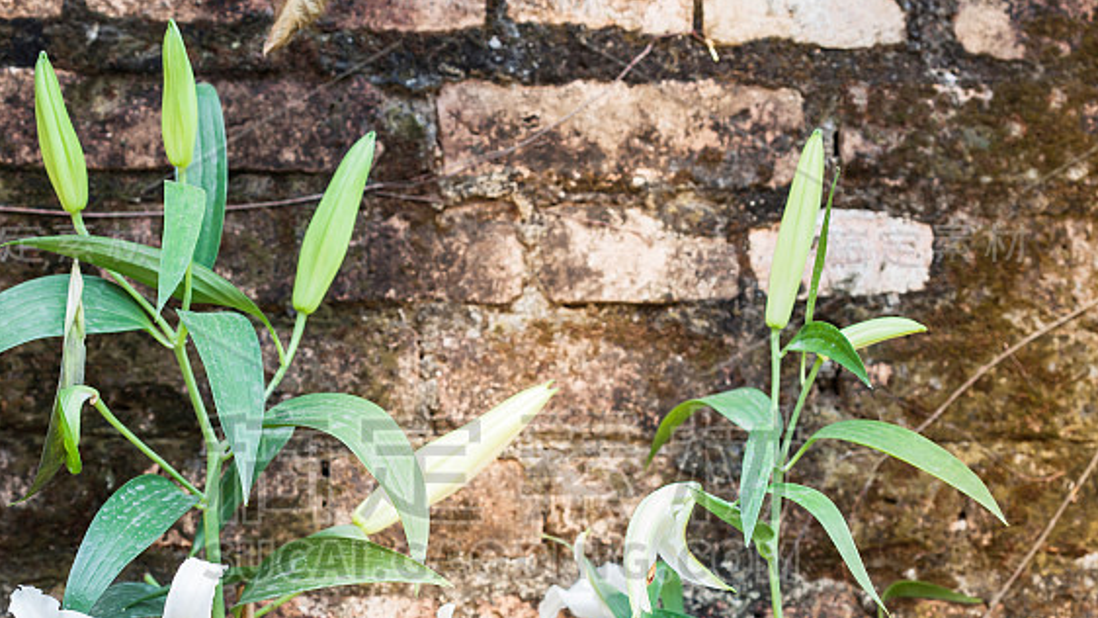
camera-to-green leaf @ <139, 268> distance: 0.823 m
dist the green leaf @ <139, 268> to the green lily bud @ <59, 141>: 0.089 m
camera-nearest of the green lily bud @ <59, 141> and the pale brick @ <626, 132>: the green lily bud
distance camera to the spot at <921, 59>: 1.080 m
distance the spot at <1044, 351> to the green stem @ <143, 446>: 0.625 m
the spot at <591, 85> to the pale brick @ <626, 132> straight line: 0.040 m
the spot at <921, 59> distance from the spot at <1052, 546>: 0.347 m
